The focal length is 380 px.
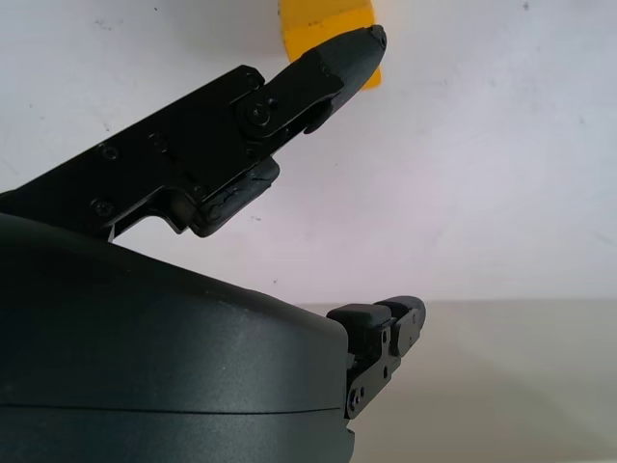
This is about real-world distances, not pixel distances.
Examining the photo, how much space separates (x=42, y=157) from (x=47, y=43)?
11.9cm

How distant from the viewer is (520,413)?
2.238 ft

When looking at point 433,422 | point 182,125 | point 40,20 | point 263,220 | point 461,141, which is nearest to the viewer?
point 182,125

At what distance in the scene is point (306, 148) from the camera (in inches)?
12.76

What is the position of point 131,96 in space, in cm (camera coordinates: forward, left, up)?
(27.5, 13.5, 9.9)

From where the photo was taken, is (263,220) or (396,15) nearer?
(396,15)

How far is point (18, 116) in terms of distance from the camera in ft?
0.948

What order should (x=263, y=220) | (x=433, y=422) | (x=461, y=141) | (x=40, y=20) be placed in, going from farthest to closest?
(x=433, y=422) → (x=263, y=220) → (x=461, y=141) → (x=40, y=20)

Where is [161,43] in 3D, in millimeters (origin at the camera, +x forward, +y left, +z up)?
(243, 100, 122)

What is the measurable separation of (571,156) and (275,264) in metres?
0.344

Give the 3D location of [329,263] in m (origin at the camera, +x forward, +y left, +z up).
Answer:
(0.498, -0.017, -0.041)

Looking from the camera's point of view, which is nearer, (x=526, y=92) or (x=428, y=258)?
(x=526, y=92)

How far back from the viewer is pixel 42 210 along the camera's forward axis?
2.61 inches

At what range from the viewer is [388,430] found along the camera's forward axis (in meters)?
0.648

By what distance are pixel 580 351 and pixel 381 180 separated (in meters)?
0.641

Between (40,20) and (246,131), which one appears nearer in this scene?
(246,131)

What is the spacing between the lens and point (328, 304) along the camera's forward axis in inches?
23.82

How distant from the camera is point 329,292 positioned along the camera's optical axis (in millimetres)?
568

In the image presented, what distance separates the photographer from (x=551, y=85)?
0.278m

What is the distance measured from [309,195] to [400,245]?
5.96 inches

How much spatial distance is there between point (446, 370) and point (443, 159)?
1.637ft

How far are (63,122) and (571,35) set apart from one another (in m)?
0.371

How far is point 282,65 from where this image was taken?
256 mm
